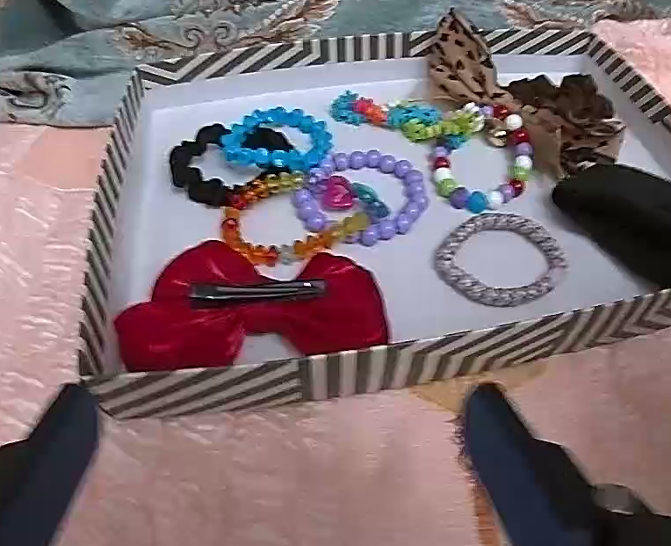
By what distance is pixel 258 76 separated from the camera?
333 millimetres

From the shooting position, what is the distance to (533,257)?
0.252 m

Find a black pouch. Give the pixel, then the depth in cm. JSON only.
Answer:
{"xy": [647, 226], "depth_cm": 22.7}

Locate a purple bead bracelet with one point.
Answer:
(362, 200)

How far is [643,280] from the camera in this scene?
0.240 meters

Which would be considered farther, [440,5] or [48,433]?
[440,5]

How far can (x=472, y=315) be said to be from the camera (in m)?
0.232

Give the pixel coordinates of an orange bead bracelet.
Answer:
(274, 235)

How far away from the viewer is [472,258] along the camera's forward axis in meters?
0.252

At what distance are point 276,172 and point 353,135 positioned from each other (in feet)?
0.193

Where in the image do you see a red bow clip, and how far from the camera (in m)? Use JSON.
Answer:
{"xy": [252, 314], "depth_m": 0.213}

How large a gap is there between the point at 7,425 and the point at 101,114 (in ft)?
0.760

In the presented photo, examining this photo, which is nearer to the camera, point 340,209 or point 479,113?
point 340,209

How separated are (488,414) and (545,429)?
0.111 meters

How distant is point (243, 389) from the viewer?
0.187 meters

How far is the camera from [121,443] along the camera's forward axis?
19.5 centimetres

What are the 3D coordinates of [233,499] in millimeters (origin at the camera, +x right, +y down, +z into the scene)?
(-35, 83, 182)

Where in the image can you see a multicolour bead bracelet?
(480, 169)

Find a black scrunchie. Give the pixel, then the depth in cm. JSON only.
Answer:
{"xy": [193, 178], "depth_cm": 27.5}

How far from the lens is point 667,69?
0.354 metres

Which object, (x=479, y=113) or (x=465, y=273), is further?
(x=479, y=113)

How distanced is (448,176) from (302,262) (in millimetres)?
94

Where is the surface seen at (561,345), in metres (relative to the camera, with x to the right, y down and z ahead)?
(0.093, 0.030, 0.207)
